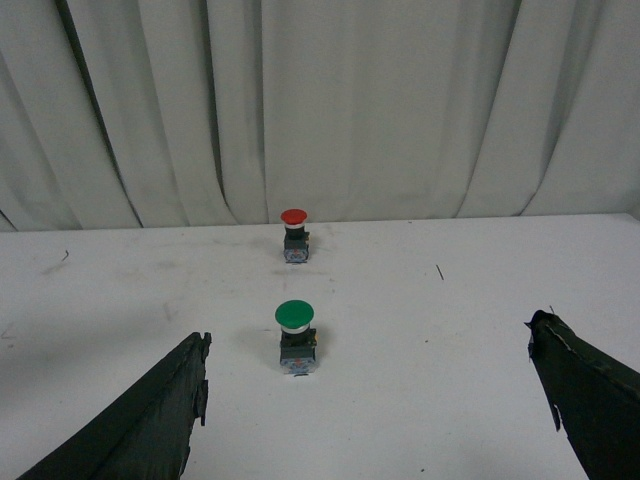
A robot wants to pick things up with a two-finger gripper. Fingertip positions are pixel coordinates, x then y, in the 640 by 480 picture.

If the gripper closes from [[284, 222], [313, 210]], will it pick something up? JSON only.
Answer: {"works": false, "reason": "misses"}

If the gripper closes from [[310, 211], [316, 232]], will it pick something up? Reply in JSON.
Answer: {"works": false, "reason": "slips"}

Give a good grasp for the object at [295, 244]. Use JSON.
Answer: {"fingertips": [[267, 232], [321, 234]]}

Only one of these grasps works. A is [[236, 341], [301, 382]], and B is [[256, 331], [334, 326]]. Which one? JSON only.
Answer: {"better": "B", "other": "misses"}

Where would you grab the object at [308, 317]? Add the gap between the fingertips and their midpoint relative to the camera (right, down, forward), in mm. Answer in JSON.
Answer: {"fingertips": [[266, 336], [324, 332]], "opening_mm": 59, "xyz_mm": [-25, 92, 405]}

